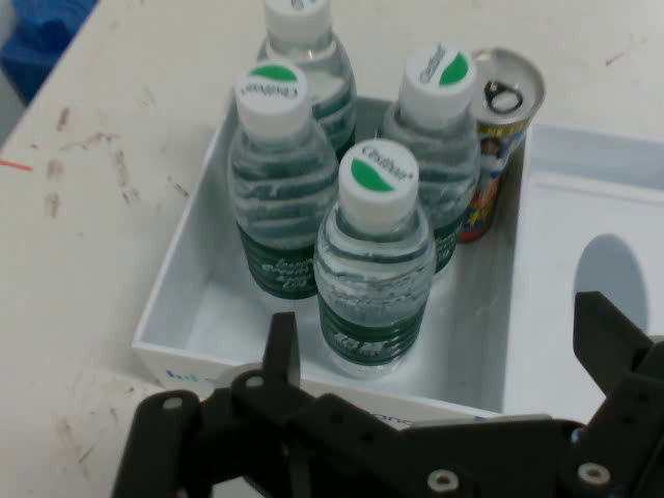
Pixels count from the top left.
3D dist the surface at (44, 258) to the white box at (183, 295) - 5.1 inches
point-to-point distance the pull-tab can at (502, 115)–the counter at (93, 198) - 11.6 inches
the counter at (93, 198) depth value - 18.1 inches
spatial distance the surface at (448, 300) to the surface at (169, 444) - 12.6 inches
